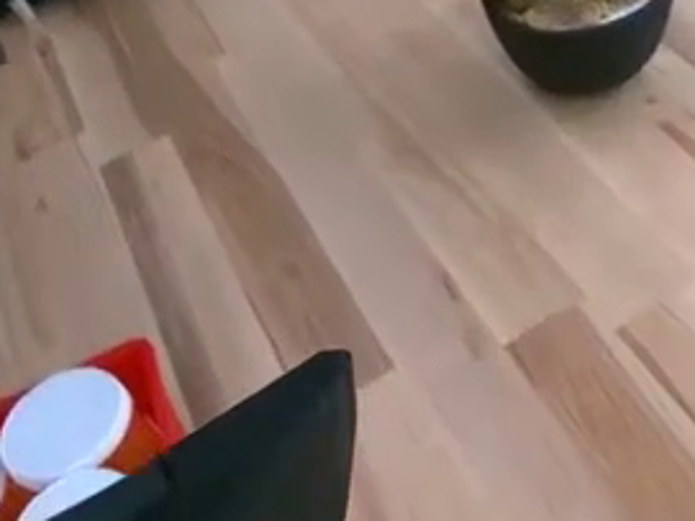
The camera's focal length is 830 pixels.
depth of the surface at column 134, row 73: 57.3 centimetres
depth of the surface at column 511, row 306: 37.1 centimetres
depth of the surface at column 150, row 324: 42.8 centimetres
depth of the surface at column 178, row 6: 61.1 centimetres
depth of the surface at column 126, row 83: 56.7 centimetres
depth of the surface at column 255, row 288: 42.4 centimetres
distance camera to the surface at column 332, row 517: 9.7 centimetres
